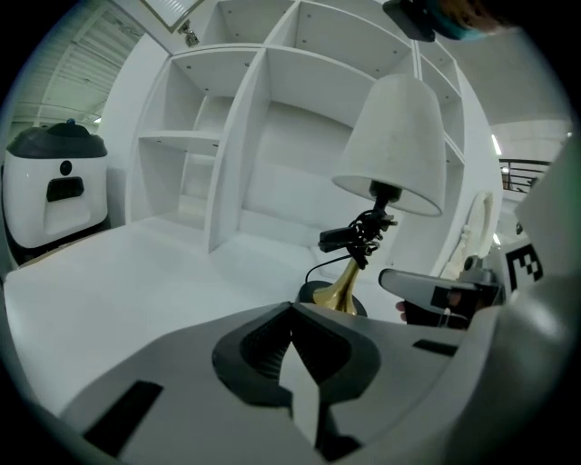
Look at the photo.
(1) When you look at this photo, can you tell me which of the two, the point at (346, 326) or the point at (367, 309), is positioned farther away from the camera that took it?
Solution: point at (367, 309)
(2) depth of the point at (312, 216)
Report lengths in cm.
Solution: 52.9
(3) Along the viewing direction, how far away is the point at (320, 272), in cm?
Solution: 37.4
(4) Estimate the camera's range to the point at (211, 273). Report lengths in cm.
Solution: 24.0
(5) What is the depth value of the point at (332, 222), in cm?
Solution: 53.8
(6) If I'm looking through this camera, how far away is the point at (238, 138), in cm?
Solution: 26.8
